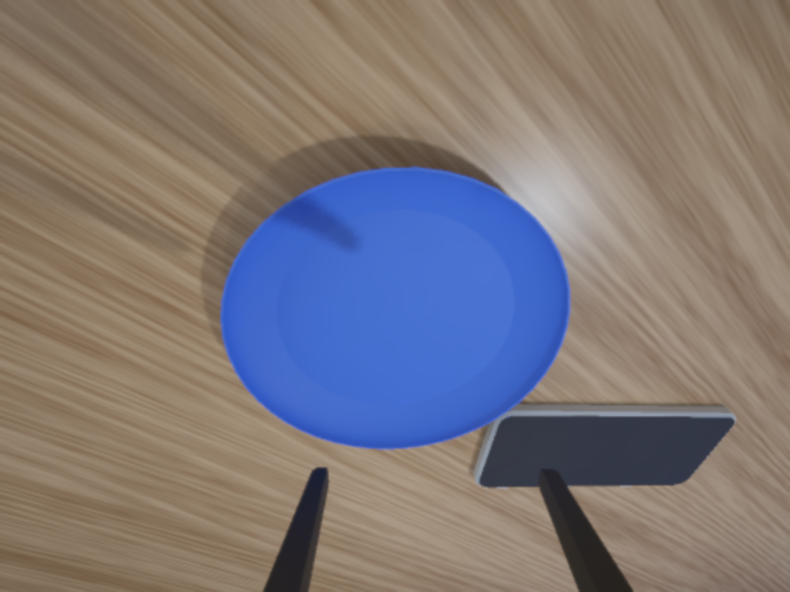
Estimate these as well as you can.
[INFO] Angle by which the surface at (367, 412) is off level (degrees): 25°
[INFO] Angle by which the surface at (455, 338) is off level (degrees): 0°
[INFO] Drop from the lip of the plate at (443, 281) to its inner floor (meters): 0.014 m
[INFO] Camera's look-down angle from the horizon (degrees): 57°
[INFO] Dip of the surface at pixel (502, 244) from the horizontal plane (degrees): 23°
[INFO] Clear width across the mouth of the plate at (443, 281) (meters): 0.153 m
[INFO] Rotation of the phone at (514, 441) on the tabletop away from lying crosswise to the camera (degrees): 5°
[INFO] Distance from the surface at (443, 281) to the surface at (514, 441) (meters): 0.125 m
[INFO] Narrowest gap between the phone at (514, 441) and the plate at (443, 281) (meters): 0.017 m
